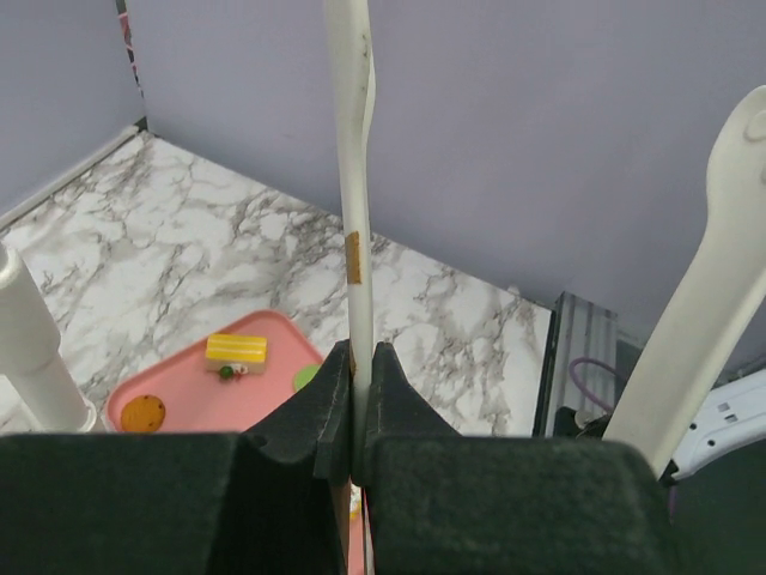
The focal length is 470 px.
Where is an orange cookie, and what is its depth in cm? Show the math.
Pixel: (141, 416)
Edges: (121, 413), (164, 413)
Span in pixels = 164 − 121 = 43 px
True span ≈ 4.1 cm
Distance from the camera = focal length × true span ÷ span in pixels = 470 × 4.1 ÷ 43 = 44.8 cm
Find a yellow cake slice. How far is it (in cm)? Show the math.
Pixel: (228, 350)
Edges: (206, 351), (266, 354)
Span in pixels = √((266 − 206)² + (354 − 351)²) = 60 px
True span ≈ 6.5 cm
Distance from the camera = focal length × true span ÷ span in pixels = 470 × 6.5 ÷ 60 = 50.9 cm
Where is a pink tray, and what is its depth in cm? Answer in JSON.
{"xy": [200, 401], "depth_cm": 50.6}
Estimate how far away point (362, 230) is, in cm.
10.1
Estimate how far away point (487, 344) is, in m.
0.653
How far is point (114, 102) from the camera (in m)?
0.713
